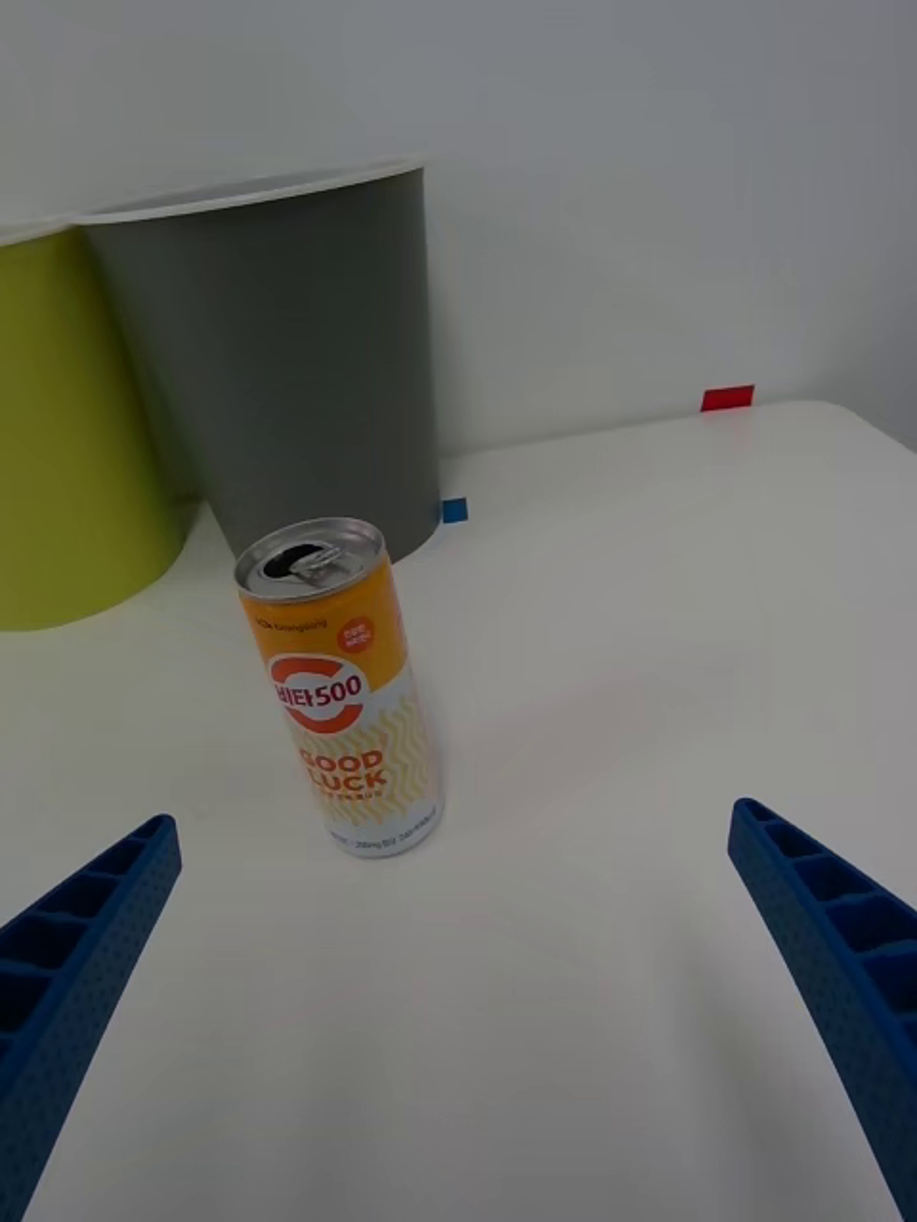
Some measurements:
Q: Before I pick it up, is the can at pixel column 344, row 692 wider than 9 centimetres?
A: no
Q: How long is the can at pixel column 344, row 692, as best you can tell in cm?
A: 13.8
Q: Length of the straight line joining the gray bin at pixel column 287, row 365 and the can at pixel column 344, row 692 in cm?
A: 23.1
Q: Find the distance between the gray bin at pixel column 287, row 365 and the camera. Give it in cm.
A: 41.1
